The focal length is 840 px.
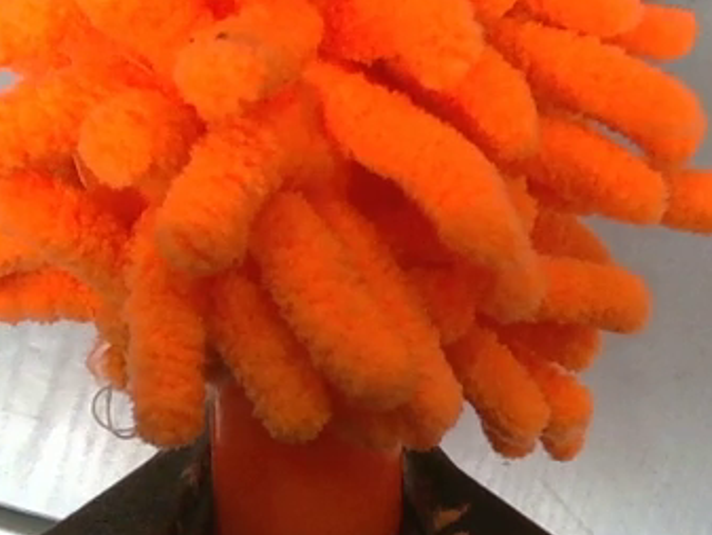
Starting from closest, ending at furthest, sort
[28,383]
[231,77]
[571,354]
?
[231,77], [571,354], [28,383]

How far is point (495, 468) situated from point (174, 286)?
0.144m

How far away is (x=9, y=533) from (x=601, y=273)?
0.550 feet

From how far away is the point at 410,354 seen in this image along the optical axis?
80 millimetres

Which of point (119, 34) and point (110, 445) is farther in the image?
point (110, 445)

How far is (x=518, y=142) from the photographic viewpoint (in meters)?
0.085

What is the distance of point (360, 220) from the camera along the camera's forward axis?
8.5cm

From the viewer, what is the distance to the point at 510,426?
95 mm

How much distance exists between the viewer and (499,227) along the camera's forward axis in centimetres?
8.1

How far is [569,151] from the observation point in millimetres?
94

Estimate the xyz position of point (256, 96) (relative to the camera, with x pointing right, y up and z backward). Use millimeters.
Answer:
(-9, 15, -75)

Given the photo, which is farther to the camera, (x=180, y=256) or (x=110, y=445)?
(x=110, y=445)

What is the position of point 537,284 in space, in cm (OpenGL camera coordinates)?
(1.8, -0.2, -8.6)

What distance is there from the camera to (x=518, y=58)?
3.61 inches

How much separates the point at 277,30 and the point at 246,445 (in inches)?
1.77

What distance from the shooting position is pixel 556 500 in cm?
20.7

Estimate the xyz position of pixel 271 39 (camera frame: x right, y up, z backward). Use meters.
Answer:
(-0.008, 0.020, -0.076)

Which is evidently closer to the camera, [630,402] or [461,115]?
[461,115]

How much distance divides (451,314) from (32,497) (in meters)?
0.155

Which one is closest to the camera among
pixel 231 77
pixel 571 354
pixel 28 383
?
pixel 231 77

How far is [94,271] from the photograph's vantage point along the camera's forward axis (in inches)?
3.19

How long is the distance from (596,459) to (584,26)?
5.48 inches

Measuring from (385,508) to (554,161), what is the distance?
0.044 meters
